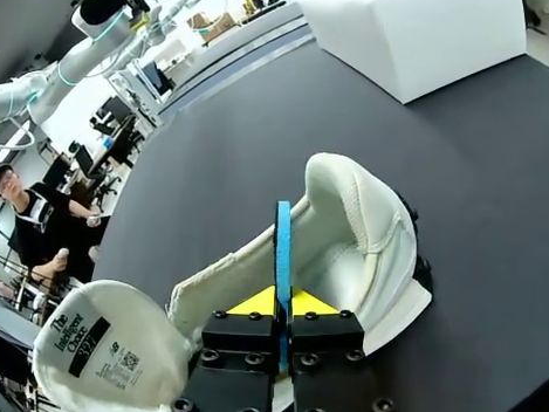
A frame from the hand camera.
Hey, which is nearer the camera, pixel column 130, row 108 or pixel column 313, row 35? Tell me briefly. The nearer one is pixel column 313, row 35.
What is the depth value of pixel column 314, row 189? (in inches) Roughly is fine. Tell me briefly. About 5 inches from the camera.
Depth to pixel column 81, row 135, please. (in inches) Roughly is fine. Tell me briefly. About 156 inches.
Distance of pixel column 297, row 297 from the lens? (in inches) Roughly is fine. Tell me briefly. Looks like 4 inches.
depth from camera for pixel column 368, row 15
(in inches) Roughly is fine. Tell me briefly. It's 7 inches away.
